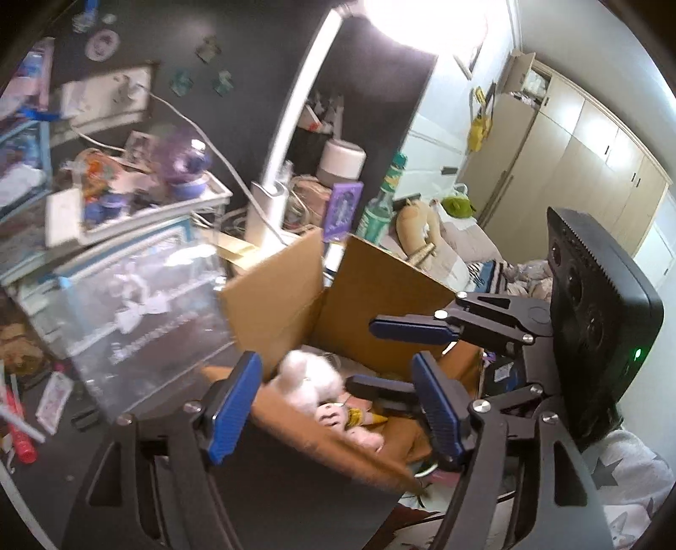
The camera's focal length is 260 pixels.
[request] camera to the spot at (304, 438) distance pls
Roughly is fine. Tell me briefly.
[reply] The camera is 114 mm from the spot at (304, 438).
[request] camera to the spot at (479, 102) distance pls
Roughly is fine. Tell me briefly.
[reply] The camera is 1339 mm from the spot at (479, 102).
[request] camera to the spot at (468, 430) distance pls
Roughly is fine. Tell me briefly.
[reply] The camera is 68 mm from the spot at (468, 430).
[request] camera to the spot at (315, 474) distance pls
Roughly is fine. Tell me briefly.
[reply] The camera is 229 mm from the spot at (315, 474).
[request] camera to the spot at (192, 374) distance pls
Roughly is fine. Tell me briefly.
[reply] The camera is 265 mm from the spot at (192, 374).
[request] camera to the spot at (471, 430) distance pls
Roughly is fine. Tell me briefly.
[reply] The camera is 69 mm from the spot at (471, 430).
[request] Distance between the spot at (315, 474) and the spot at (304, 438) please
Roughly is fine. Tell me briefly.
[reply] Close to 174 mm.
